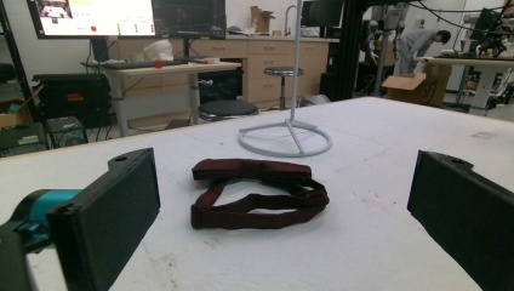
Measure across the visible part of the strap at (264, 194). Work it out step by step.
Actual size ≈ 10.8 cm
Edge pixels: (203, 194), (326, 194)
Size in pixels = 326 − 203 = 123 px
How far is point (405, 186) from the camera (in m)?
0.269
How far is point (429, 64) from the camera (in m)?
2.177
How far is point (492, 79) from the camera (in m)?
1.654
